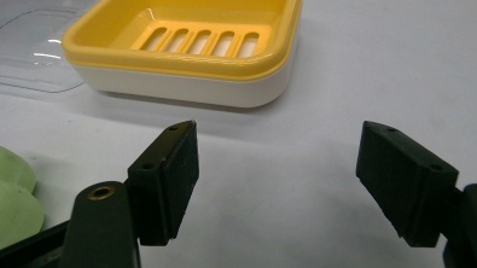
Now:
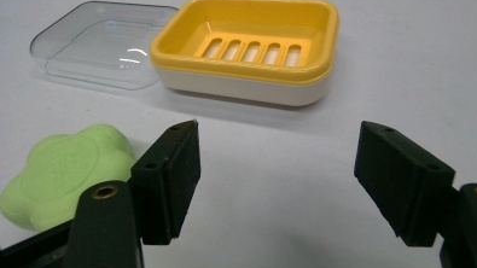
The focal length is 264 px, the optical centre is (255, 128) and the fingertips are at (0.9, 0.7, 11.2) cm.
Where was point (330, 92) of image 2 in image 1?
[290, 88]
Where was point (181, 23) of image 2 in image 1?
[111, 9]
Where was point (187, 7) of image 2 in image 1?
out of view
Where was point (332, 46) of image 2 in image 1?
[290, 31]
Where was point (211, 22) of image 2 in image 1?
[154, 8]
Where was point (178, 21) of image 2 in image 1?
[105, 6]
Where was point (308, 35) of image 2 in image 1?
[268, 21]
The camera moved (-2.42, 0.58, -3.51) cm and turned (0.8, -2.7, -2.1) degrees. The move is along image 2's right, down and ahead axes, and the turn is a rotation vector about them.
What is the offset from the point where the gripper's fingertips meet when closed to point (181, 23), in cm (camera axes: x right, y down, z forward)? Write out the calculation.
Same point in image 1: (111, 9)
Lens distortion: small
Without the rotation = (111, 9) rotated by (-0.8, 2.7, 2.1) degrees = (132, 11)
Disparity in x = 132 − 181 = -49 px
Pixels from centre = 132 − 255 = -123 px
Depth = (focal length × move right − pixels from centre × move ahead) / disparity = (264 × (-2.42) − (-123) × (-3.51)) / (-49) = (-638.88 − 431.73) / (-49) = -1070.61 / (-49) = 21.8 cm
Right of the camera = (x − centre x) × depth / focal length = (181 − 255) × 21.8 / 264 = -6.1 cm
Down from the camera = (y − centre y) × depth / focal length = (23 − 128) × 21.8 / 264 = -8.7 cm
From the fingertips = (right, down, depth) − fingertips = (-6.1, -8.7, 21.8) − (0.9, 0.7, 11.2) = (-7.0, -9.4, 10.6) cm
Between the fingers? no
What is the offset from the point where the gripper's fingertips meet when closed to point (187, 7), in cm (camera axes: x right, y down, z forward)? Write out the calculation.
Same point in image 1: out of view, so can't triangulate
Depth by eye ≈ 22.0 cm
Right of the camera = (x − centre x) × depth / focal length = (187 − 255) × 22.0 / 264 = -5.7 cm
Down from the camera = (y − centre y) × depth / focal length = (7 − 128) × 22.0 / 264 = -10.1 cm
From the fingertips = (right, down, depth) − fingertips = (-5.7, -10.1, 22.0) − (0.9, 0.7, 11.2) = (-6.6, -10.8, 10.8) cm
Between the fingers? no
